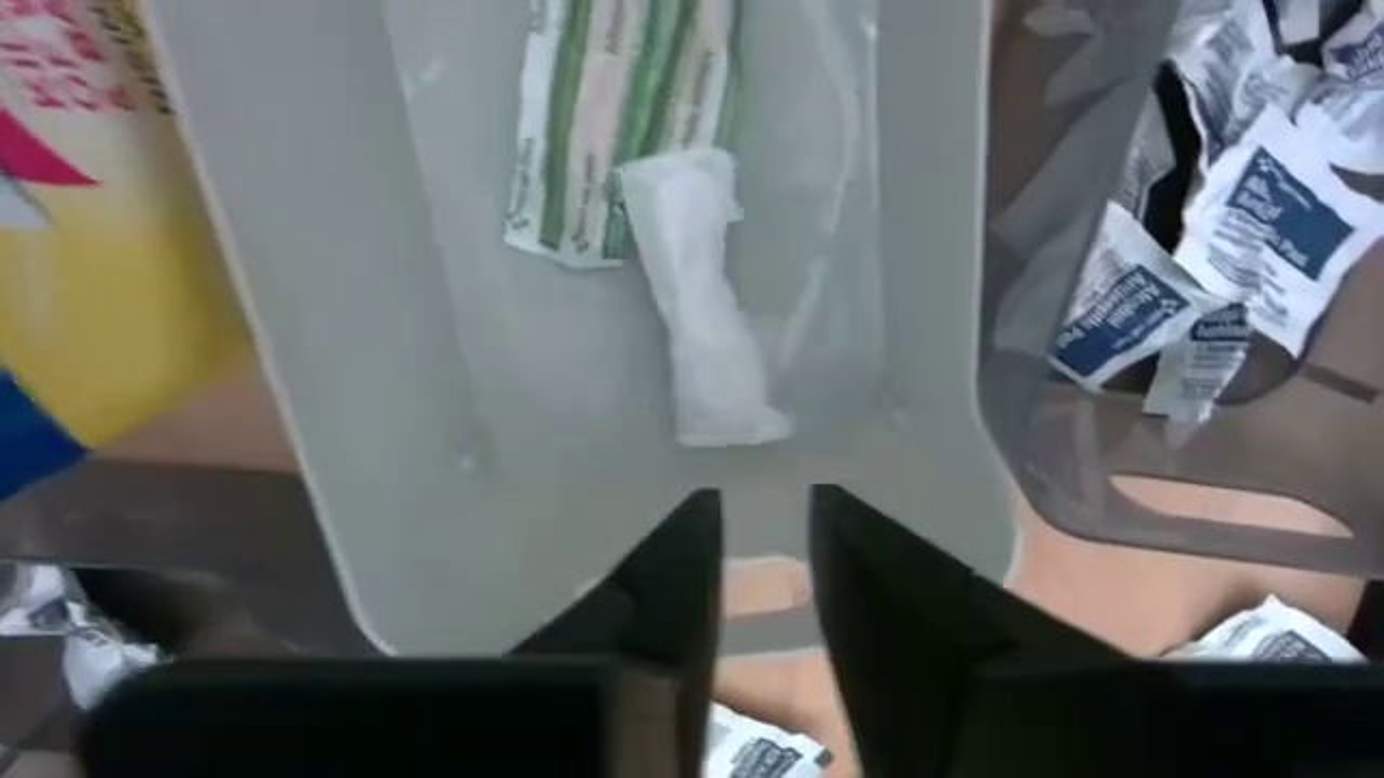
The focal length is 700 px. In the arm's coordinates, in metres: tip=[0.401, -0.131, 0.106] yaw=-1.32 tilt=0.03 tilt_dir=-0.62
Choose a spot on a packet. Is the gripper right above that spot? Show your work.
Packet: at (1281, 225)
Where the gripper would land: (722, 340)
Gap right in the picture ~ 0.149 m
Gap up in the picture ~ 0.035 m
Picture right, in the arm's axes = (cos(yaw), sin(yaw)) = (cos(-1.32), sin(-1.32)) = (0.248, -0.969)
Picture up, in the arm's axes = (-sin(yaw), cos(yaw)) = (0.969, 0.248)
Move = gap right * picture right + gap up * picture up = 0.149 * (0.248, -0.969) + 0.035 * (0.969, 0.248) = (0.071, -0.136) m
Target = tip + move = (0.401, -0.131) + (0.071, -0.136) = (0.472, -0.267) m
Distance to move = sqrt(0.071**2 + (-0.136)**2) = 0.153 m
Lined up (within 0.02 m)? 0.153 >= 0.02, so no
